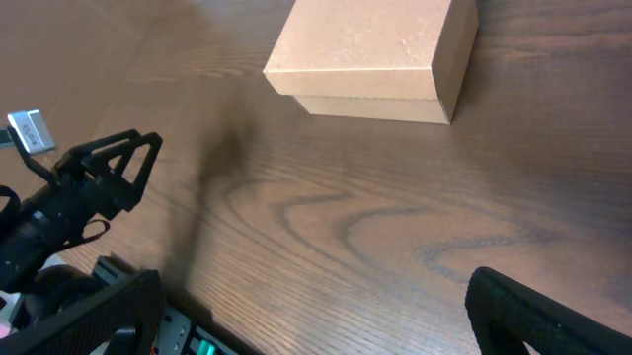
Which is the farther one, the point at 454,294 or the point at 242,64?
the point at 242,64

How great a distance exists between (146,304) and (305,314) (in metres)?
0.288

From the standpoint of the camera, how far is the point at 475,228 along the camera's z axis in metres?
0.293

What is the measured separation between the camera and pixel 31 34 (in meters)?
0.747

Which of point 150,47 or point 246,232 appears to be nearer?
point 246,232

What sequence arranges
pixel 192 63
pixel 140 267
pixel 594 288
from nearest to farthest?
pixel 594 288
pixel 140 267
pixel 192 63

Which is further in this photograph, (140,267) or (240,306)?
(140,267)

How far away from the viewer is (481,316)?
88 millimetres

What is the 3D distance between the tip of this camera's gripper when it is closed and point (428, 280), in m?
0.238

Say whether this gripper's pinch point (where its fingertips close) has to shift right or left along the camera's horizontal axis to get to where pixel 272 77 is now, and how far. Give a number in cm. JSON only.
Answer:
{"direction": "left", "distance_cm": 4.7}

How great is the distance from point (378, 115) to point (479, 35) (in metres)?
0.143

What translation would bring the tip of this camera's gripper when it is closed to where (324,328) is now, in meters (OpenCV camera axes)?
(0.012, 0.124, 0.237)

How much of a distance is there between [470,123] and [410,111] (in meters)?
0.062

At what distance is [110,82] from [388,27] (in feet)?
2.826

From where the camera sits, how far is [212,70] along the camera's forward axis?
0.640 m

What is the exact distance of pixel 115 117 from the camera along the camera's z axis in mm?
815

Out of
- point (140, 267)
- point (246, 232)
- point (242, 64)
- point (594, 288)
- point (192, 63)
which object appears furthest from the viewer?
point (192, 63)

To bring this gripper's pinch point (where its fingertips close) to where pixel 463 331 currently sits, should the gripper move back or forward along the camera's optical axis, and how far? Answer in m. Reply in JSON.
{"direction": "forward", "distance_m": 0.174}

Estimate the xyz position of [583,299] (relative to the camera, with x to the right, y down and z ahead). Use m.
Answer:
(0.203, 0.093, 0.238)

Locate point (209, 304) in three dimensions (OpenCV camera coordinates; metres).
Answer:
(-0.137, 0.171, 0.424)

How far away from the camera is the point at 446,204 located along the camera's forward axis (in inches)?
12.35

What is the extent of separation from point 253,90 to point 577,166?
17.68 inches

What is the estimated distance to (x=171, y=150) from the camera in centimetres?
61.4

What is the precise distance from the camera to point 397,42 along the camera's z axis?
11.28 inches

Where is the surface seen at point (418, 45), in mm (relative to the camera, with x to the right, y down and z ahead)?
(90, -112, 274)

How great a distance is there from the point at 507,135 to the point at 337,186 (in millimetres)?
185

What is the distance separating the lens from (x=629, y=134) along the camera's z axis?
0.259 m
